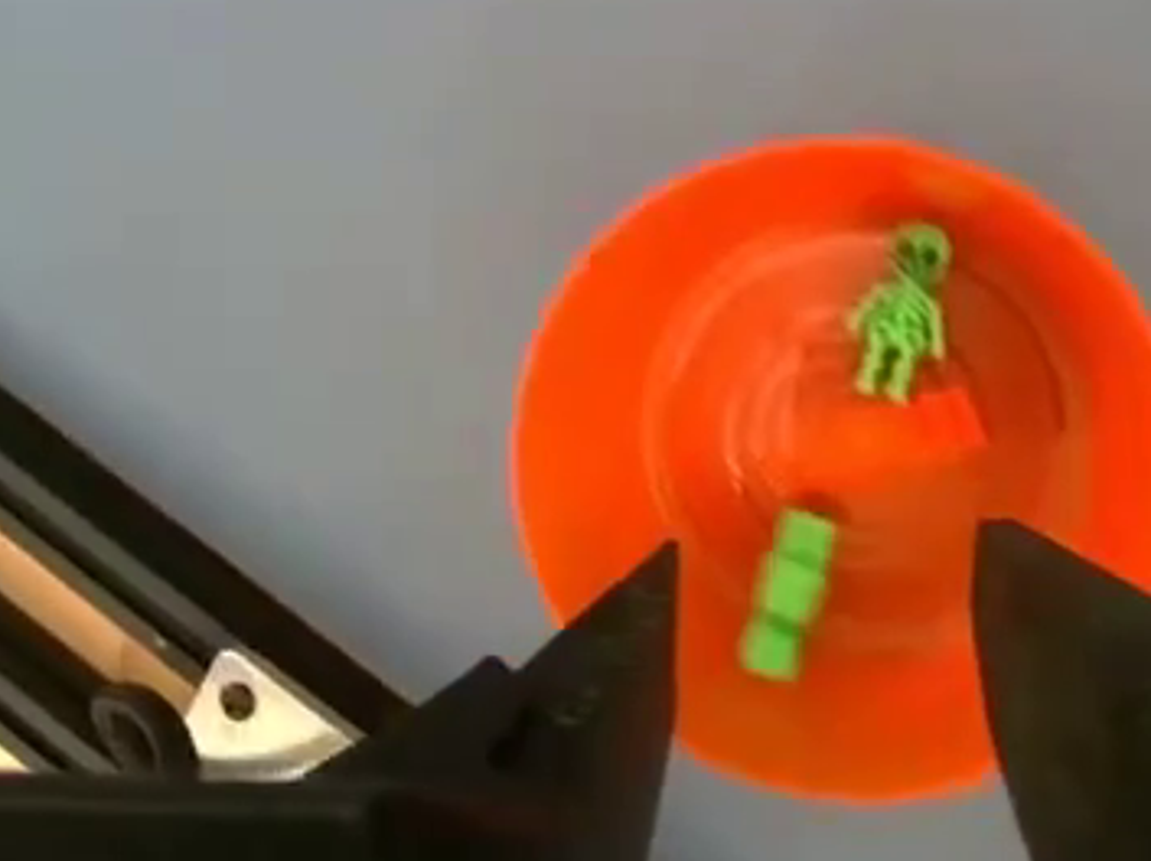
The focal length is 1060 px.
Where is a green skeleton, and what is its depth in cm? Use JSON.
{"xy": [895, 317], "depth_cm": 20.6}
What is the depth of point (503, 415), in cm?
24.8
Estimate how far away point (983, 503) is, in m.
0.22
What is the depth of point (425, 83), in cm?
23.9
